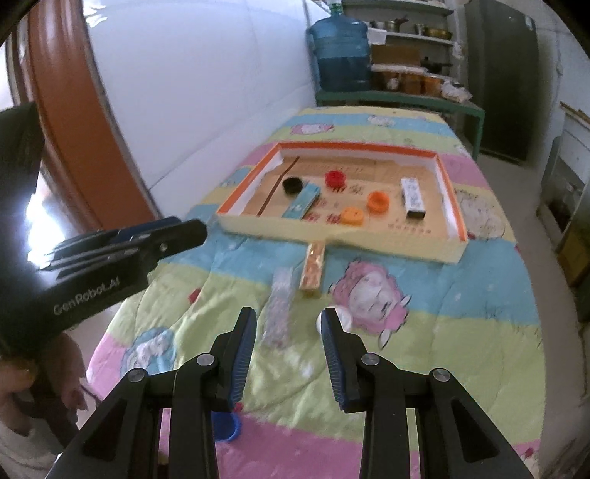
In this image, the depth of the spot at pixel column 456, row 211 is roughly 24 cm.
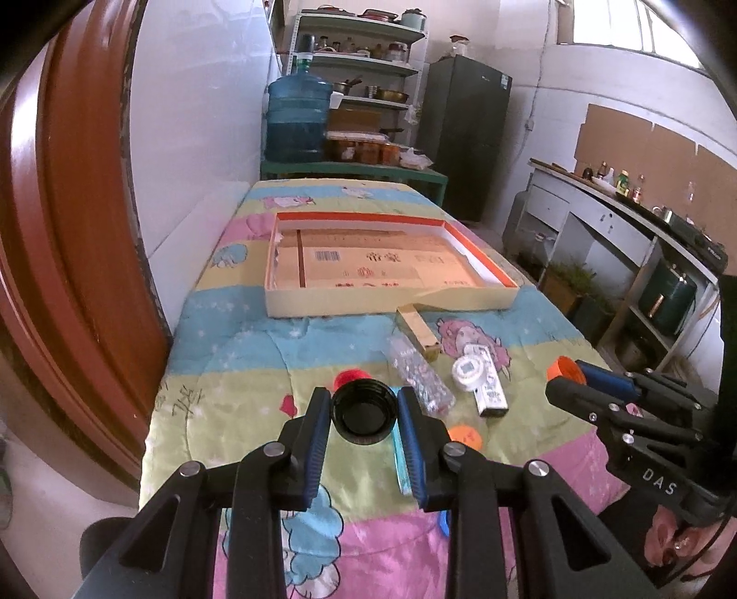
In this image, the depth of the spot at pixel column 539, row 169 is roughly 116 cm.
